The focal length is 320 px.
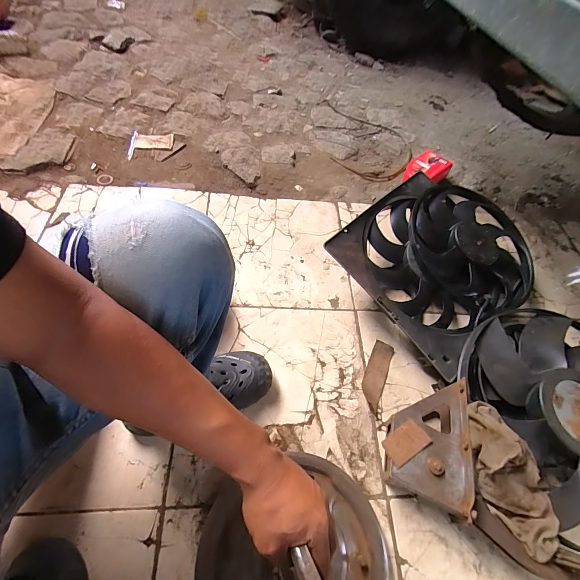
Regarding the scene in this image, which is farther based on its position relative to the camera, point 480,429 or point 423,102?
point 423,102

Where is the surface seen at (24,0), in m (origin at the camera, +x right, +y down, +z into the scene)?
(-1.000, -1.089, 1.193)

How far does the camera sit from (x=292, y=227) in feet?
3.049

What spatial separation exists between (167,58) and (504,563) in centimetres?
172.7

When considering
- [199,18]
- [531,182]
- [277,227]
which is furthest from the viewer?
[199,18]

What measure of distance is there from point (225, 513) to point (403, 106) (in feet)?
4.561

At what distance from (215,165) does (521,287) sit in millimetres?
928

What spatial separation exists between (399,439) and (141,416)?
19.35 inches

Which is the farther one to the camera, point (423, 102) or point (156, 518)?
point (423, 102)

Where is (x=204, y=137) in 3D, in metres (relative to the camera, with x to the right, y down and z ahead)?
(-0.279, -0.499, 1.036)

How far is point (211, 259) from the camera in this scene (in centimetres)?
30.9

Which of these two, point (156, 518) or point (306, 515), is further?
point (156, 518)

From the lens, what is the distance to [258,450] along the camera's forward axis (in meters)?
0.300

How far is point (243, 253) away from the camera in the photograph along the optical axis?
86.0 cm

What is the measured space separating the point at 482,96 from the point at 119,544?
5.791 feet

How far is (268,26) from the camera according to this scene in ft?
5.030

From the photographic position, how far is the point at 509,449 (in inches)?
20.91

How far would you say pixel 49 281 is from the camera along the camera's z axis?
0.757 ft

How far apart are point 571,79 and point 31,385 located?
0.777 m

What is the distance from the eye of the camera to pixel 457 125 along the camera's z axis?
1.220m

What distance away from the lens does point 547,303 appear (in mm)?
850

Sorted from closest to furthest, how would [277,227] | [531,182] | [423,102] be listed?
[277,227] < [531,182] < [423,102]

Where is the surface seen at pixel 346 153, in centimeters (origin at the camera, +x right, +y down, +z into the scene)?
(19.8, -48.0, 111.6)
